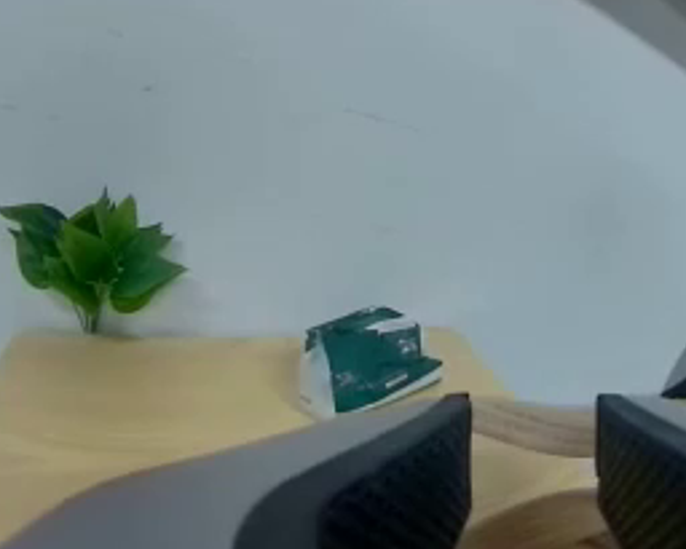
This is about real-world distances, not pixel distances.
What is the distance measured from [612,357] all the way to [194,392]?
0.89 m

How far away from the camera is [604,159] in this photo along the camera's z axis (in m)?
0.60

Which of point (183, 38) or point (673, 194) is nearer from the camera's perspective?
point (183, 38)

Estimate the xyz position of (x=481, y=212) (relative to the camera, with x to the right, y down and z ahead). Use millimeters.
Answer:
(205, -93, 598)

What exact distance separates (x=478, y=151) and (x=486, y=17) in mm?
197

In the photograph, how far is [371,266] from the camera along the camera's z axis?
1.961ft

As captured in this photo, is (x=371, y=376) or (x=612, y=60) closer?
(x=371, y=376)

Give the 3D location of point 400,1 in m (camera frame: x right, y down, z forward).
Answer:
(0.046, -0.338, 0.447)

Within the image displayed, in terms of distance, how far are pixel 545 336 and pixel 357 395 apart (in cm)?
47.8

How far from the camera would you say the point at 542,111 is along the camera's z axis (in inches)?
21.36

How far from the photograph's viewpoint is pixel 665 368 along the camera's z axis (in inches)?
38.40

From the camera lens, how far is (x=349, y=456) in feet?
0.30

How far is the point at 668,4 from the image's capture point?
1.588ft

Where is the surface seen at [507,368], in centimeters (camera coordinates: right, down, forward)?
(30.5, 19.4, 75.5)

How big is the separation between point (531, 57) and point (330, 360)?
0.50 m

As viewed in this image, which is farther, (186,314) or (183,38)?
(186,314)

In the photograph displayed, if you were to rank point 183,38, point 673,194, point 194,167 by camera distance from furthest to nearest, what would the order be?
point 673,194 → point 194,167 → point 183,38

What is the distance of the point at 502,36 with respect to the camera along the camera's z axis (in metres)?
0.48

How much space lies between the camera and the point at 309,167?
52.2 cm

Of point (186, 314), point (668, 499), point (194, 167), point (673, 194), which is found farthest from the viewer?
point (673, 194)

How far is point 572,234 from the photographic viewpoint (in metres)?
0.66

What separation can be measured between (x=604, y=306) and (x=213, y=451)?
77.1 cm

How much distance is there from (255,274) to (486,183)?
0.35 metres
